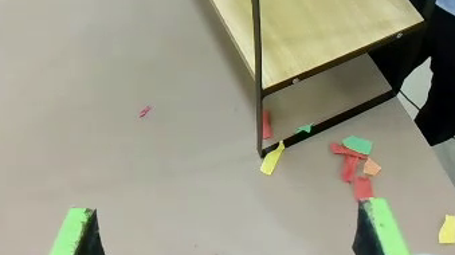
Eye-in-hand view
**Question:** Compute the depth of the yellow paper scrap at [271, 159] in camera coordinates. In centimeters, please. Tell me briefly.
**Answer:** The depth of the yellow paper scrap at [271, 159] is 58.9 cm.

